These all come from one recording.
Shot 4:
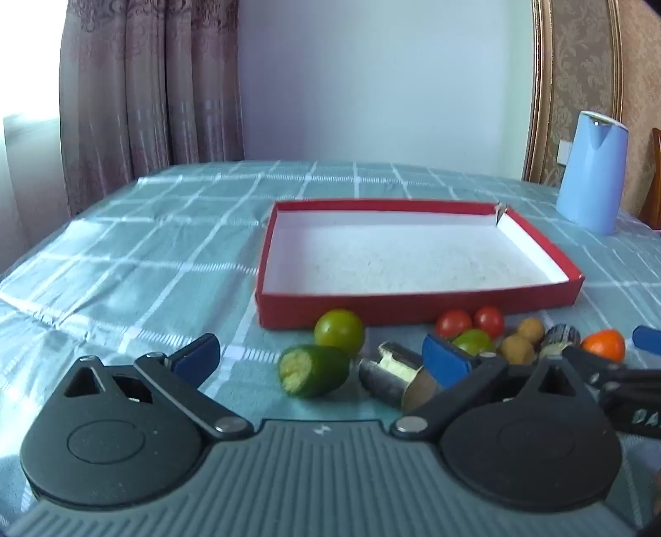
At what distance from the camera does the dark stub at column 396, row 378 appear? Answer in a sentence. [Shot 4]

I'd estimate 15.2 centimeters.

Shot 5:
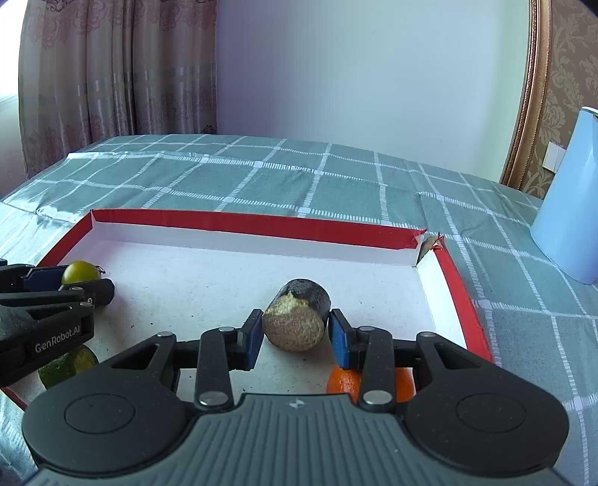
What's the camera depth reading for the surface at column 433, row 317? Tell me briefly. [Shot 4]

Maybe 22.3 centimeters.

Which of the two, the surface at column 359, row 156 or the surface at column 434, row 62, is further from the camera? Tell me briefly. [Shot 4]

The surface at column 359, row 156, by depth.

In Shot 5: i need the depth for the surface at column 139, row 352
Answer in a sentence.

I'd say 7.4 centimeters.

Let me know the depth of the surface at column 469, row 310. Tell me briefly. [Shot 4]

Estimated at 22.0 centimeters.

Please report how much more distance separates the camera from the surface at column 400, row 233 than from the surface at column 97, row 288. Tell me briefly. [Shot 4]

Close to 11.2 centimeters.

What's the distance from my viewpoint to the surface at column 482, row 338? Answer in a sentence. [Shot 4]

The camera is 17.9 centimeters from the surface at column 482, row 338.

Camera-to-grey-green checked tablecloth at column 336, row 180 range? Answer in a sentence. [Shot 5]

I'd estimate 38.1 centimeters.

